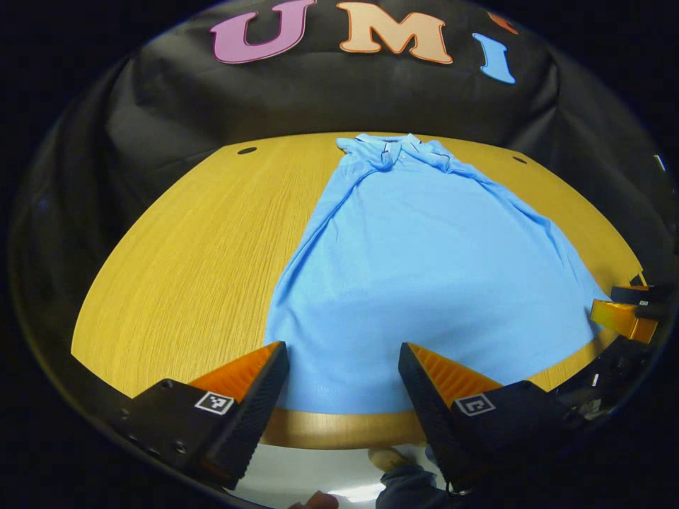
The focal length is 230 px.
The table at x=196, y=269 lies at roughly 207 millimeters from the camera.
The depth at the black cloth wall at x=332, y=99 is 496 millimeters.
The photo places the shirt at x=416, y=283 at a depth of 182 millimeters.
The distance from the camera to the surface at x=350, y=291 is 180 millimeters.
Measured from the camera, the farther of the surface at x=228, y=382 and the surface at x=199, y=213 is the surface at x=199, y=213.
